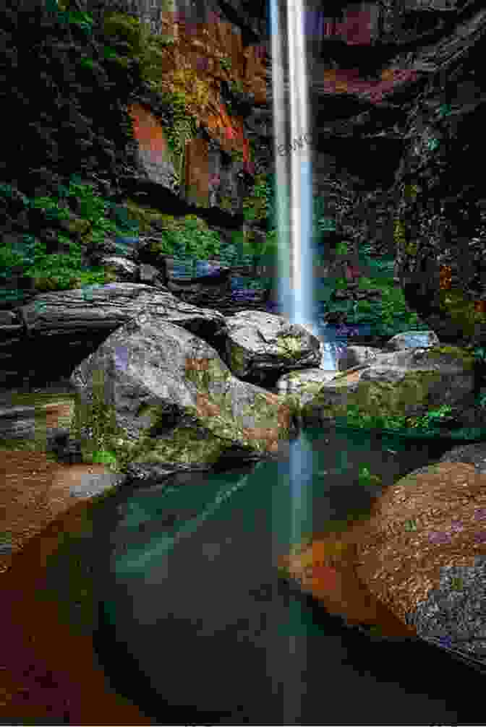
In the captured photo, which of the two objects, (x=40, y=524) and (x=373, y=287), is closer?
(x=40, y=524)

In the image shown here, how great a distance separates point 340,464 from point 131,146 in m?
12.4

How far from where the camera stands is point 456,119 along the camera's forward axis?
4.29m

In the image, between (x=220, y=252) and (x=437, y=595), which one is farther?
(x=220, y=252)

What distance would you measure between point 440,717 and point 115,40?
56.1ft

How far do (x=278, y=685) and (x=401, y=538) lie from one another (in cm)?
116

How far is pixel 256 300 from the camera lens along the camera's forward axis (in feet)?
50.9

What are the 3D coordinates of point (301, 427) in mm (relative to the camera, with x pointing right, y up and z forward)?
(823, -894, 5516)

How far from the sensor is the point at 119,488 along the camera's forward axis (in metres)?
3.46

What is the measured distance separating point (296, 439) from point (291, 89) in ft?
62.8

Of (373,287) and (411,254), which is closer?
(411,254)

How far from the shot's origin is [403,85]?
17.4m

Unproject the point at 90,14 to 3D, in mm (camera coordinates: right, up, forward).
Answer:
(-4705, 10755, 12148)

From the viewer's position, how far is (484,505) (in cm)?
243

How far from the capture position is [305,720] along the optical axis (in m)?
1.42

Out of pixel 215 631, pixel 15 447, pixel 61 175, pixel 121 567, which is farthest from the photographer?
pixel 61 175

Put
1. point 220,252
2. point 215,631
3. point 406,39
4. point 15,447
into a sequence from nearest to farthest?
point 215,631 → point 15,447 → point 220,252 → point 406,39

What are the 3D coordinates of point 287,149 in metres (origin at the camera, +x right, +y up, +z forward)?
(2.08, 9.98, 18.44)

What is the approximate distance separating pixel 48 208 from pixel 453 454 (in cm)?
1009

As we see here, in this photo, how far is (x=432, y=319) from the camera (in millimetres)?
4867

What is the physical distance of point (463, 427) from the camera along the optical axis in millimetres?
4699

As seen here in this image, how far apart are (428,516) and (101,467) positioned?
272 centimetres

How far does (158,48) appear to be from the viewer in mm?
13703
